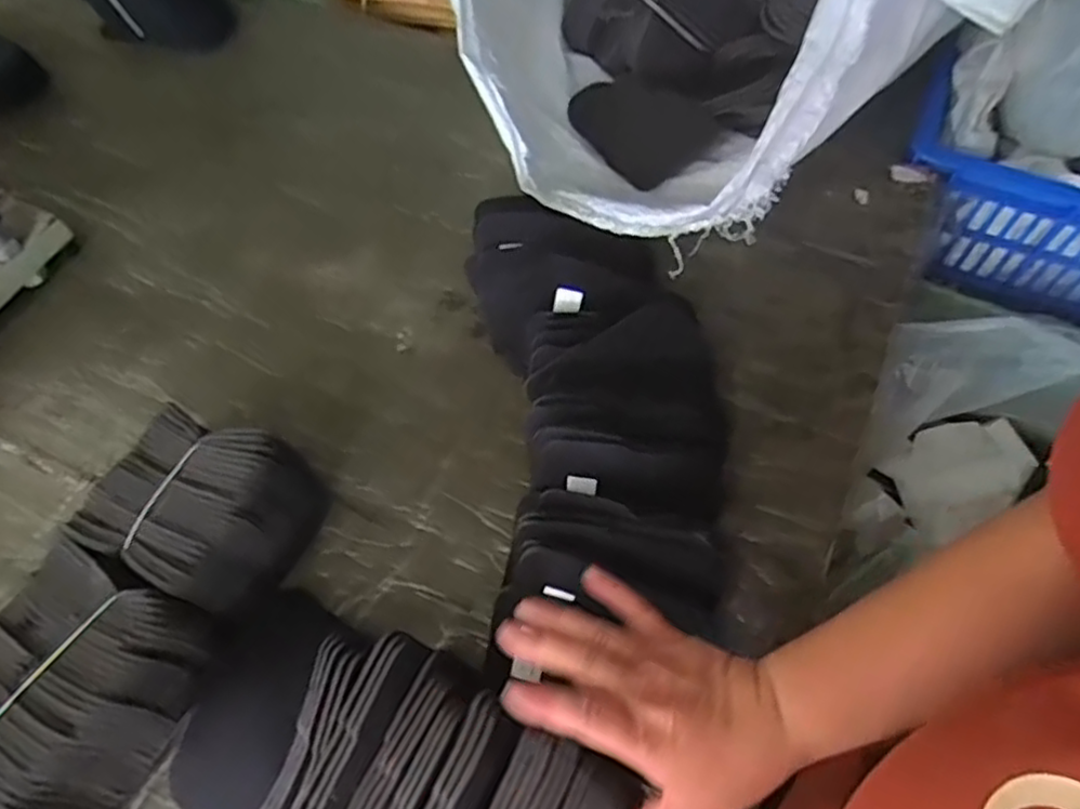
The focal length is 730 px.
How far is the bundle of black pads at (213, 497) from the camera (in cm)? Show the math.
Edge pixels: (116, 463), (295, 564)
True size ≈ 15.4 cm
Size in pixels = √((295 - 116)² + (564 - 463)²) = 206 px
Distance = focal length × true size / size in pixels = 730 × 15.4 / 206 = 54.6 cm
